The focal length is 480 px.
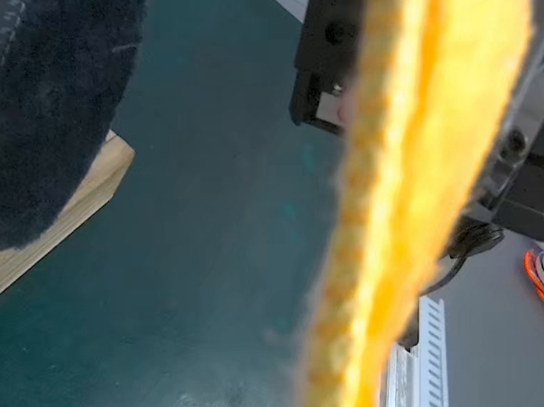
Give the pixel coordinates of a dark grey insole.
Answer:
(45, 44)

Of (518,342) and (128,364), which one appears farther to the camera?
(518,342)

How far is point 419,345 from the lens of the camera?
17.89 inches

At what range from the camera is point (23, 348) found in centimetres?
27.0

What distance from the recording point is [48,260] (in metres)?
0.305

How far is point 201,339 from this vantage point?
333 mm

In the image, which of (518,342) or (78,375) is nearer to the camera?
(78,375)

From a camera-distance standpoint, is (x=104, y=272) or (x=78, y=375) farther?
(x=104, y=272)

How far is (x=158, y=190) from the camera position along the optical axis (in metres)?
0.380

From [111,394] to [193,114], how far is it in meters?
0.244

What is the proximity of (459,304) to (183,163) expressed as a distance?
1.133 feet

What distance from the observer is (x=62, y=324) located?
288 millimetres

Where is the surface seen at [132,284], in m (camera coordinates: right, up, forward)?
(-0.093, -0.053, 0.327)

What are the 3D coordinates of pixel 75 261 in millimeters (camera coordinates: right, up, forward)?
(-125, -37, 314)

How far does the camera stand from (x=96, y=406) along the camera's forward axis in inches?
10.76

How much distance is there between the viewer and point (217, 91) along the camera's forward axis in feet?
1.575

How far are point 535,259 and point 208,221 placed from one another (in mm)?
529
